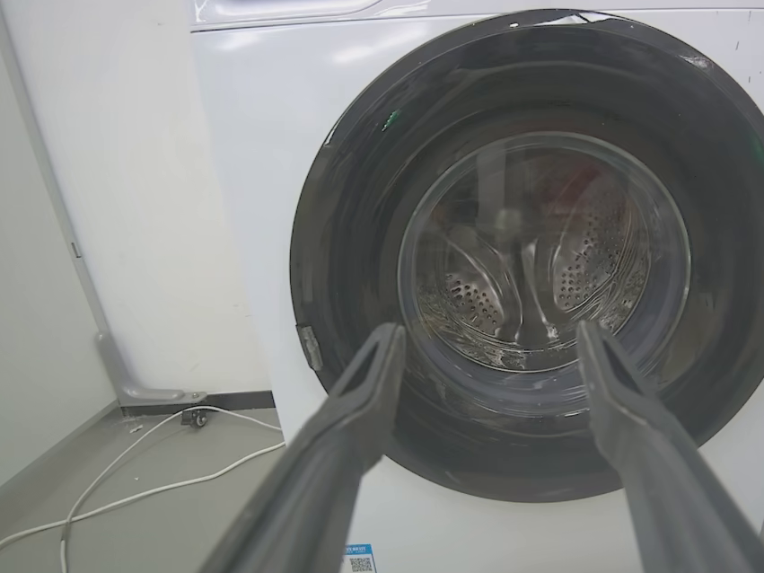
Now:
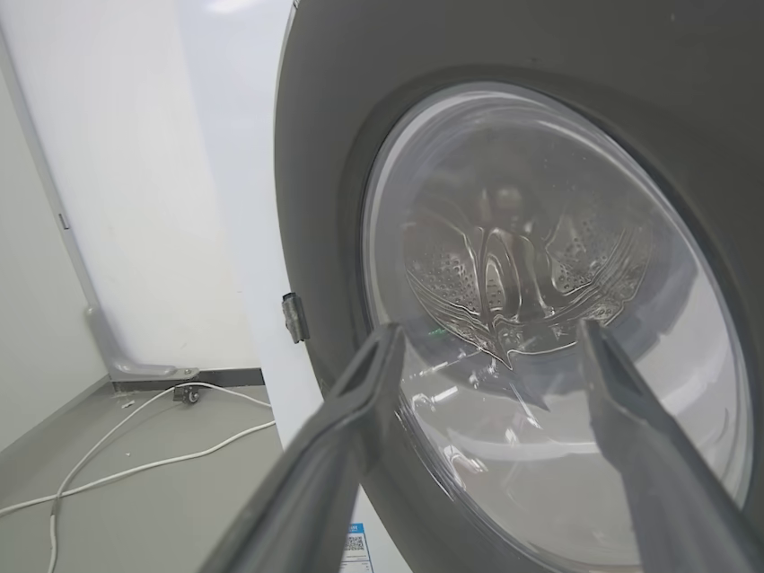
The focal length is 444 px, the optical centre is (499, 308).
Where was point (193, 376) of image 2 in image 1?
[201, 400]
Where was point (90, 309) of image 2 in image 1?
[100, 335]
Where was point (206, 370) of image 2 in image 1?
[214, 394]
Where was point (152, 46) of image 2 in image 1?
[163, 80]
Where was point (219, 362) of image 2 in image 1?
[228, 385]
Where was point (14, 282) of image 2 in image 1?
[27, 310]
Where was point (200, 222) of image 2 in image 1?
[209, 248]
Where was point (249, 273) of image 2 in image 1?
[261, 299]
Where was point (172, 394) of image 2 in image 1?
[180, 418]
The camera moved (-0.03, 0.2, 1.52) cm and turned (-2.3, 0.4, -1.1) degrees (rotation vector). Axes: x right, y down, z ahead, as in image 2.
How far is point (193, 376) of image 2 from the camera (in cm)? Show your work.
Same point in image 1: (201, 400)
Lens distortion: small
Without the rotation = (201, 400) rotated by (2.3, -0.4, 1.1) degrees = (197, 376)
Disparity in x = 197 − 193 = 4 px, too small to triangulate
Depth by eye ≈ 114.3 cm
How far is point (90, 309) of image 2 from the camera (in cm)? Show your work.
Same point in image 1: (100, 335)
Lens distortion: too large to triangulate
Depth by eye ≈ 105.6 cm
